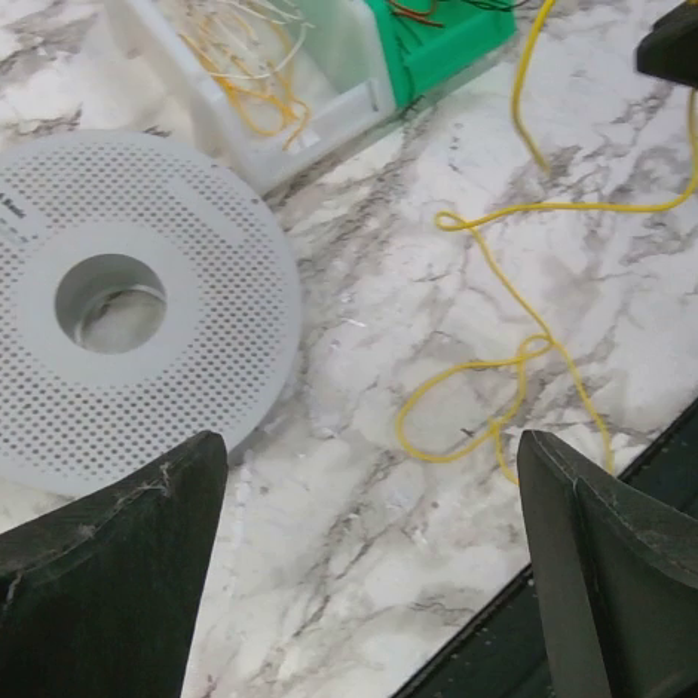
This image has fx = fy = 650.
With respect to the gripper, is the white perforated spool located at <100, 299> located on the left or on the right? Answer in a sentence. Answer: To reach the white perforated spool located at <100, 299>, the hand has to go left.
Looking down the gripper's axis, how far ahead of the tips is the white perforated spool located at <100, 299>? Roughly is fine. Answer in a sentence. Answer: Only counting the approach direction, the white perforated spool located at <100, 299> is forward of the fingertip plane by 8 in.
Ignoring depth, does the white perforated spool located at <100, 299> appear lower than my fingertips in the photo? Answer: No.
